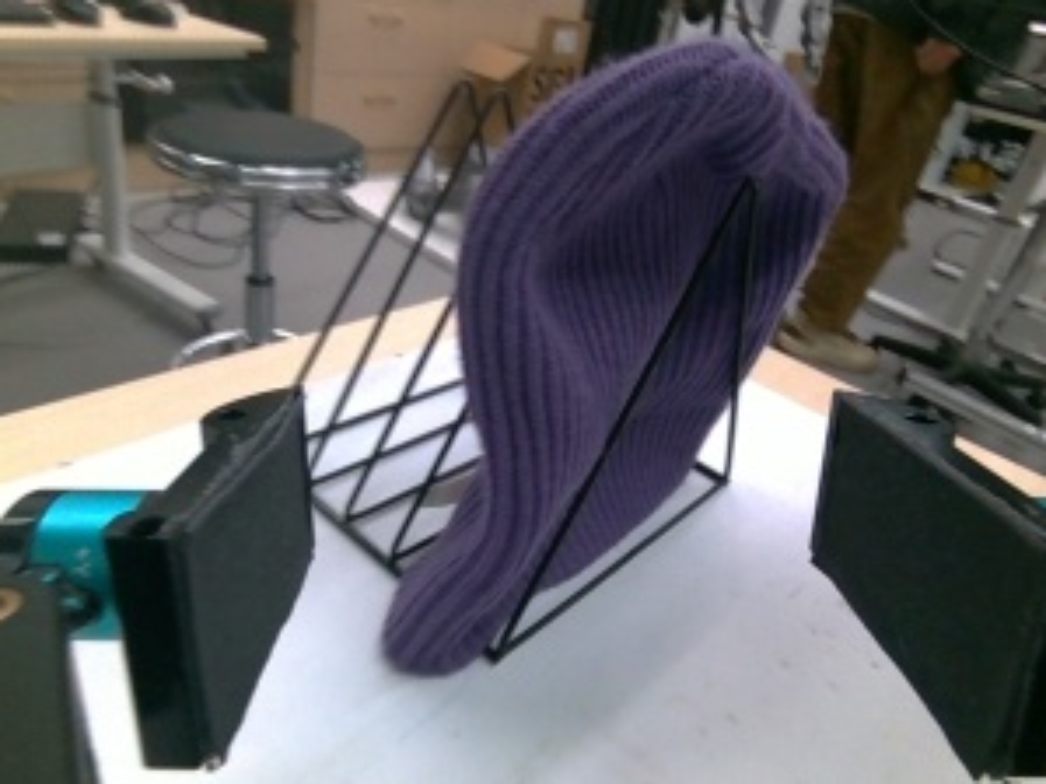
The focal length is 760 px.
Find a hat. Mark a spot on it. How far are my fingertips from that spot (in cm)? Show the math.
Where the fingertips would meet: pixel (554, 451), depth ≈ 11.4 cm
Hat: pixel (624, 313), depth ≈ 26.8 cm
Forward = object depth - fingertip depth = 26.8 - 11.4 = 15.4 cm
Right of the fingertips ≈ 3.8 cm
Down from the fingertips ≈ -3.9 cm
Distance = √(forward² + right² + down²) = √(15.4² + 3.8² + (-3.9)²) = 16.3 cm
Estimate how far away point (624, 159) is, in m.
0.228
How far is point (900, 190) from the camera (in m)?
1.743
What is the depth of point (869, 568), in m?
0.093
